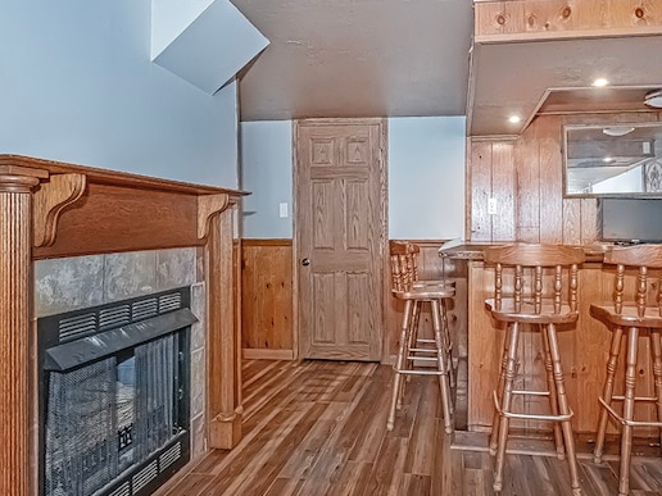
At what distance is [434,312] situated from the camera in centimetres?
328

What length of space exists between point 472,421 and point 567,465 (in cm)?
52

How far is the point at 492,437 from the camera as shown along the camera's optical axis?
9.37 feet

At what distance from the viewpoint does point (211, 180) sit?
9.64ft

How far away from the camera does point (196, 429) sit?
110 inches

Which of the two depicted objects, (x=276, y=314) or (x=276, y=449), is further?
(x=276, y=314)

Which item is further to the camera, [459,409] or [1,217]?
[459,409]

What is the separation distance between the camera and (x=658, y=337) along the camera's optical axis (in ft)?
8.66

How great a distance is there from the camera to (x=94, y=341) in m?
2.00

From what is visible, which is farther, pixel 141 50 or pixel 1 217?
pixel 141 50

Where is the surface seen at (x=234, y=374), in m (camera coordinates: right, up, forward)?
(-0.49, -0.64, 3.02)

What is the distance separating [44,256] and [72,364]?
13.5 inches

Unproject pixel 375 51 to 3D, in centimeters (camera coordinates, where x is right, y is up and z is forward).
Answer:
(23, 102, 306)

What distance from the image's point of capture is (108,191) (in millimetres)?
2017

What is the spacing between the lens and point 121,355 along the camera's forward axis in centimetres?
222

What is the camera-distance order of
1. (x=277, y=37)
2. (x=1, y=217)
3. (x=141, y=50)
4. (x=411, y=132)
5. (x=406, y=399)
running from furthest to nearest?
(x=411, y=132)
(x=406, y=399)
(x=277, y=37)
(x=141, y=50)
(x=1, y=217)

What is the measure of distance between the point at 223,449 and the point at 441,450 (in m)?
1.05

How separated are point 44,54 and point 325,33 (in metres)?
1.37

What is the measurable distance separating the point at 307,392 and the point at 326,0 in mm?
2520

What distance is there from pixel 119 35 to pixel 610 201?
136 inches

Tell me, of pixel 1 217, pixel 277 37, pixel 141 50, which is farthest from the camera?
pixel 277 37

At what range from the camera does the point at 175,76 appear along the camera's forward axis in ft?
8.51

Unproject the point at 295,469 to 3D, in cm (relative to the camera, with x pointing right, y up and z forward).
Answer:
(-16, -98, 268)
